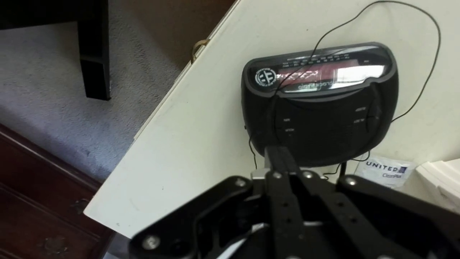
- is the black alarm clock at (320, 108) thinner than 8.8 inches across
A. No
B. Yes
- B
- Find the real distance, not the image one, between the black alarm clock at (320, 108) and the packet at (384, 171).
A. 4 inches
B. 6 inches
- B
- Which object has the greater depth, the black alarm clock at (320, 108) or the packet at (384, 171)?
A. the packet
B. the black alarm clock
- A
